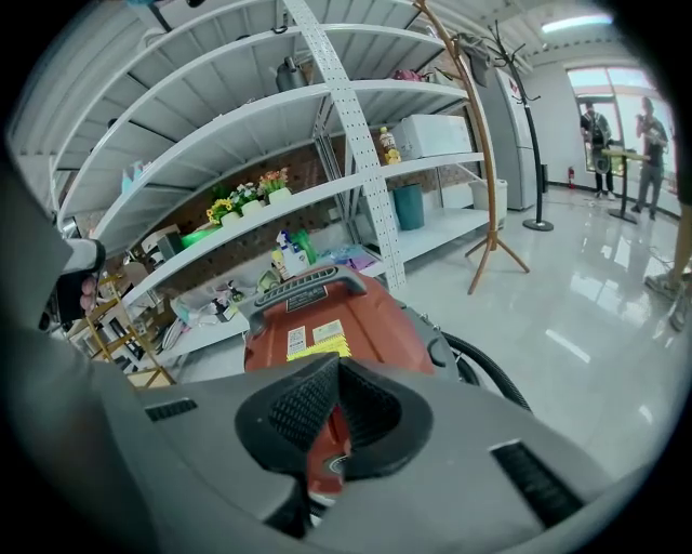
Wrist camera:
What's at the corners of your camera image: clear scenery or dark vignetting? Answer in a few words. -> Dark vignetting, from a fisheye view
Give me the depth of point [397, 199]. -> Looks like 38.5 in.
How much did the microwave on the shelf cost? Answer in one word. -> Unknown
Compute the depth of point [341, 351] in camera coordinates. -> It's about 5.7 in away.
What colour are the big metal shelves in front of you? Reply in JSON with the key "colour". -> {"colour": "white"}
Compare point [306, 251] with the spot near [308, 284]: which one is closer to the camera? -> The spot near [308, 284] is closer to the camera.
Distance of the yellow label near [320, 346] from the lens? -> 6.0 in or so.
